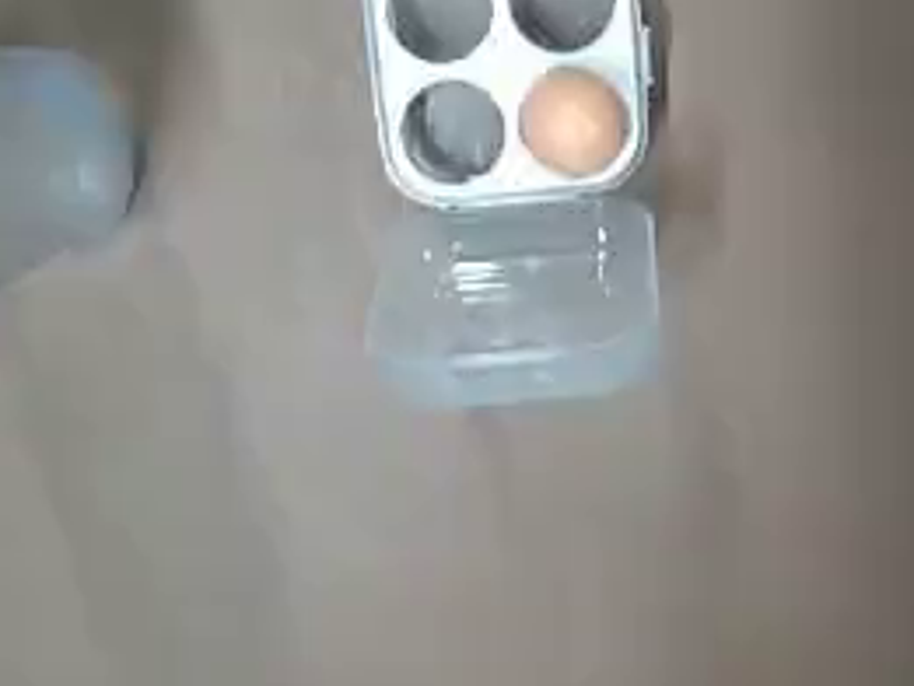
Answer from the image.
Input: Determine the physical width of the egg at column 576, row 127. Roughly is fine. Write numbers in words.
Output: four centimetres
